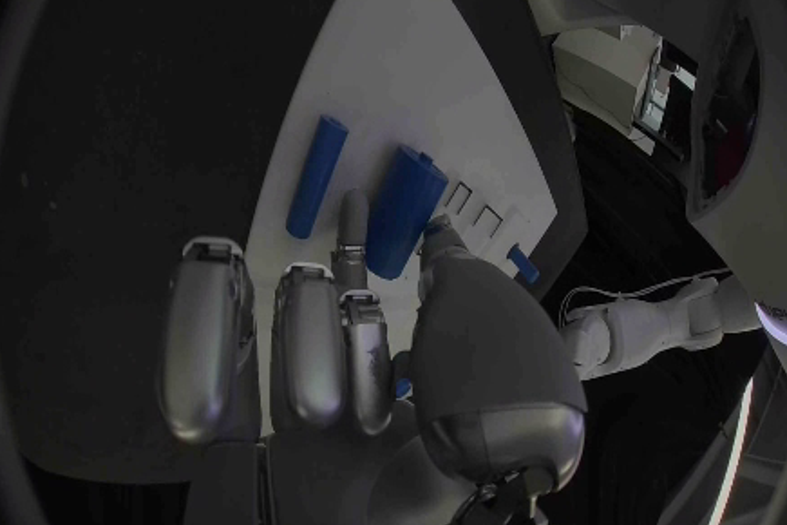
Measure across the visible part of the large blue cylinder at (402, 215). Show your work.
True span ~ 2.9 cm
Endpoints: (375, 202), (424, 226)
Span in pixels = sqrt((424 - 375)**2 + (226 - 202)**2) = 55 px
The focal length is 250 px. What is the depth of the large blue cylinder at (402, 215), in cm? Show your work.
Distance = focal length * true span / span in pixels = 250 * 2.9 / 55 = 13.2 cm
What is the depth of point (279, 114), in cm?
9.7
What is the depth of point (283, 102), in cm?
9.5
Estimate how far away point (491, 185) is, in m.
0.199
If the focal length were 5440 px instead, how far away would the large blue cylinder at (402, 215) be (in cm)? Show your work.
Distance = focal length * true span / span in pixels = 5440 * 2.9 / 55 = 286.8 cm
